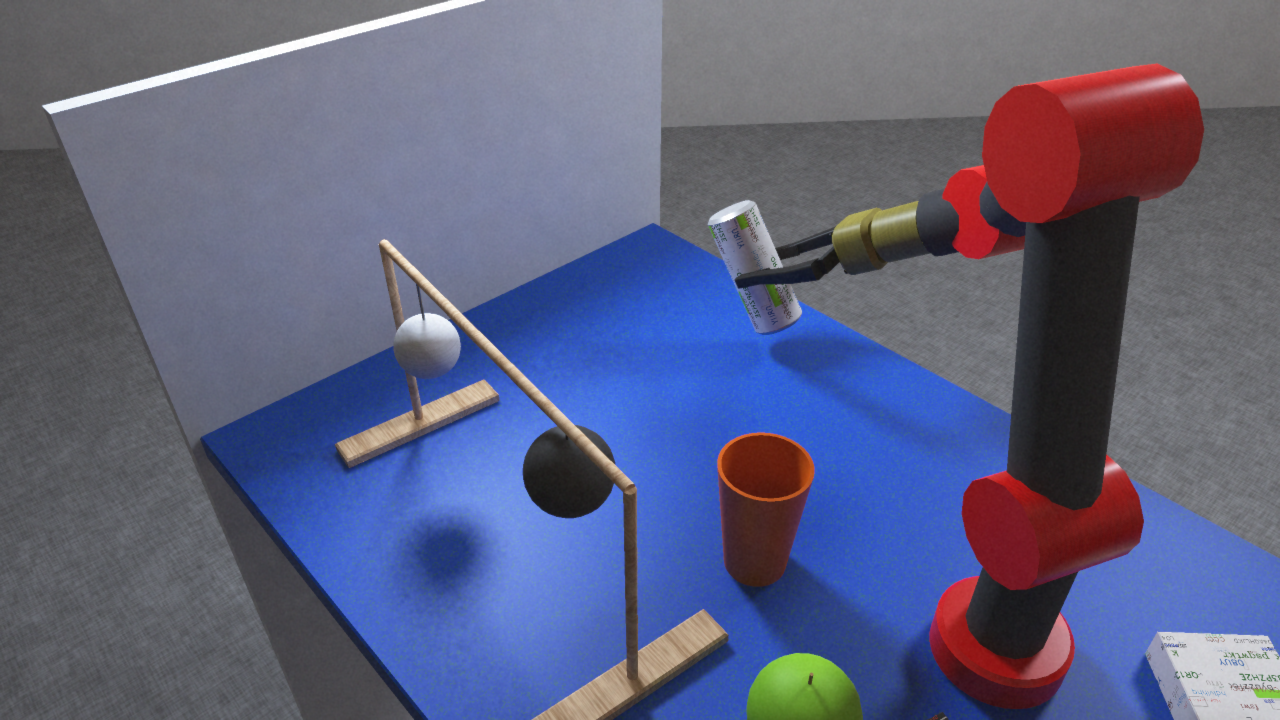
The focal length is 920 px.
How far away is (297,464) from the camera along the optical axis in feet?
2.825

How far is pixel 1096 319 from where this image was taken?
51.8 cm

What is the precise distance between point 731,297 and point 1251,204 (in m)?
2.435

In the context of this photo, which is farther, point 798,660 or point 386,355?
point 386,355

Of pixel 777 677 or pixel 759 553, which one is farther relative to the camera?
pixel 759 553

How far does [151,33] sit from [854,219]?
9.185ft

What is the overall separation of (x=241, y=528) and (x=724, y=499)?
564 mm

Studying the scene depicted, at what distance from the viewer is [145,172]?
0.743 metres

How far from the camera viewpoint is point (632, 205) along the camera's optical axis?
45.94 inches

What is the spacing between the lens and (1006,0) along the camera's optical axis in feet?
9.870

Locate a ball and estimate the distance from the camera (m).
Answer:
[565,474], 0.592 m

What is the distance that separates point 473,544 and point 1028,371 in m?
0.467

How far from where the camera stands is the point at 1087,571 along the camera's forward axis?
2.495ft

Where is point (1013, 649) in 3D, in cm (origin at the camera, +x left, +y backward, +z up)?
(-26.4, -65.0, -20.5)

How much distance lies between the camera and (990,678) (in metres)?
0.647

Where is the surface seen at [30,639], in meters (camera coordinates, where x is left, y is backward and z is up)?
(1.043, -1.575, -0.478)

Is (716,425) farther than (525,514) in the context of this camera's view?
Yes

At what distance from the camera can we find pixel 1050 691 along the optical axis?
656 millimetres
